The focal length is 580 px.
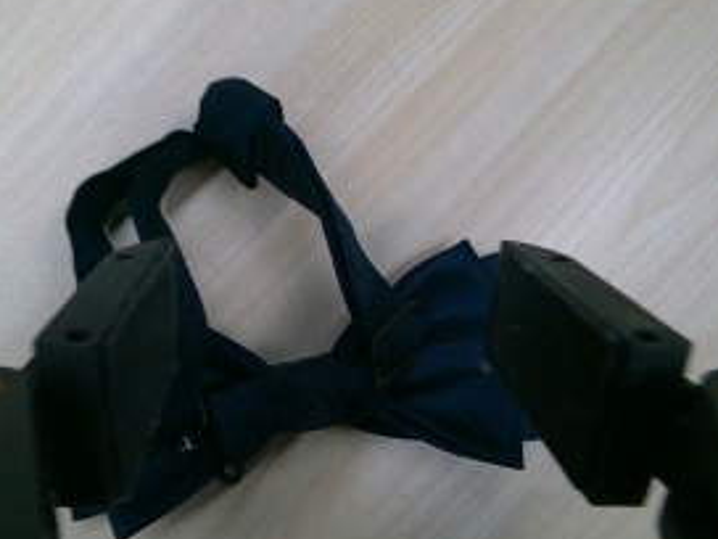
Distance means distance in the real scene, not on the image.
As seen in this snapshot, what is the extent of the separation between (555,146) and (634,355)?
0.10 metres

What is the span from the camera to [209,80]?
0.15m

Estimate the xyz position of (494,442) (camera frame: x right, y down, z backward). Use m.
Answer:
(0.031, 0.040, -0.135)

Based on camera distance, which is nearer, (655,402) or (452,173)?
(655,402)

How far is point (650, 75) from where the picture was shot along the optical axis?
16.7cm

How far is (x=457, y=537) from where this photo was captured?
0.14 metres

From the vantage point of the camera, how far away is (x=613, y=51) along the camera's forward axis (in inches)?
6.53

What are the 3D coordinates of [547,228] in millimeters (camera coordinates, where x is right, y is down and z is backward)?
(49, -11, -158)

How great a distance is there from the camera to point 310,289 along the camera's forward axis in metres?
0.15

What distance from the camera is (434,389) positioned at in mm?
133

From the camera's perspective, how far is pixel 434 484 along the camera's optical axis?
0.15m

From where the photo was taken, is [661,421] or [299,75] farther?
[299,75]

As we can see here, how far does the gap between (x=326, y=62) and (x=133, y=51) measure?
0.05 m

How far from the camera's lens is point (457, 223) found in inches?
6.06

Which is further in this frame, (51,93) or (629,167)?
(629,167)

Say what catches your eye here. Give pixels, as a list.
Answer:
- navy bow tie (360, 363)

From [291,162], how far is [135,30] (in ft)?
0.21

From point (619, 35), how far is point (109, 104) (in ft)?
0.46
